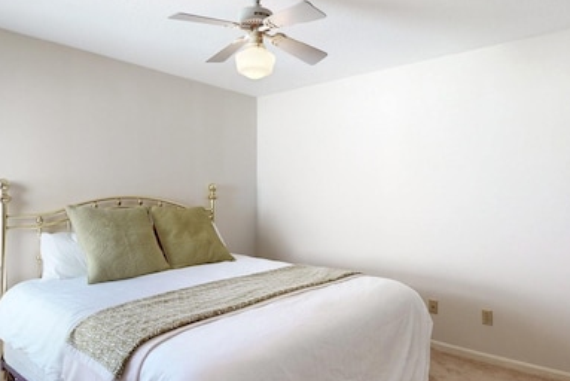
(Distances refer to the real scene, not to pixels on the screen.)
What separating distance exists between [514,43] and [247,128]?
8.68 ft

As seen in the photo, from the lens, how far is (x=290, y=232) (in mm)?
4464

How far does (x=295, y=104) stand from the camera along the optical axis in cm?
446

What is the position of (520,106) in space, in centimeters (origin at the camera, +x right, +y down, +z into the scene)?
(172, -62, 314)

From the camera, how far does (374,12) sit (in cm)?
264

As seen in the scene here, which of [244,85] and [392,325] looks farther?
[244,85]

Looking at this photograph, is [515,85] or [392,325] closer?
[392,325]

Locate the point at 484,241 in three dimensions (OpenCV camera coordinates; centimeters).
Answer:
(156, 41, 329)

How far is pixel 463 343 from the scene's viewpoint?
338 centimetres

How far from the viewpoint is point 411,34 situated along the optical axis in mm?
3016

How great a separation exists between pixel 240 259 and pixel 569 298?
2.45 metres

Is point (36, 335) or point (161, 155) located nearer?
point (36, 335)

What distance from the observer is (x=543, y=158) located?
3.05 metres

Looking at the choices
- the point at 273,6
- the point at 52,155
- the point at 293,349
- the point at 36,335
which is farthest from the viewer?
the point at 52,155

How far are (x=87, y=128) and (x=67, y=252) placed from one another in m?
1.05

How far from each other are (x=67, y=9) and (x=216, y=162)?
2.12m

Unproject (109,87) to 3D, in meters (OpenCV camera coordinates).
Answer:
(-1.51, -0.88, 3.36)

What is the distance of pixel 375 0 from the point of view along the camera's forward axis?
2.48 meters

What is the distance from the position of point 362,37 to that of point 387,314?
198cm

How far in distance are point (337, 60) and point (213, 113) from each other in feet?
4.78

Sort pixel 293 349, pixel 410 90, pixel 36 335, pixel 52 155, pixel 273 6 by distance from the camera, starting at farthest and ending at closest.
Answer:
pixel 410 90 → pixel 52 155 → pixel 273 6 → pixel 36 335 → pixel 293 349

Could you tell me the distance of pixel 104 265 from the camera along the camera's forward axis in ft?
8.56

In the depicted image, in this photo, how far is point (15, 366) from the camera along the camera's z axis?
2428 millimetres
